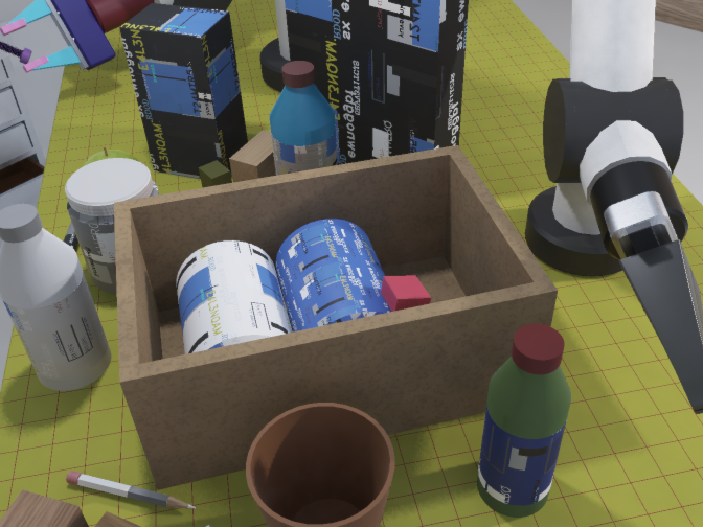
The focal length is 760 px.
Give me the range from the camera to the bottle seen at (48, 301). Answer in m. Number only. 0.575
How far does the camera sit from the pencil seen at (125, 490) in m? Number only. 0.551
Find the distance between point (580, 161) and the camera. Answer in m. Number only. 0.614
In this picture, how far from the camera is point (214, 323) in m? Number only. 0.568
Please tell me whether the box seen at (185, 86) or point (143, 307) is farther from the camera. box seen at (185, 86)
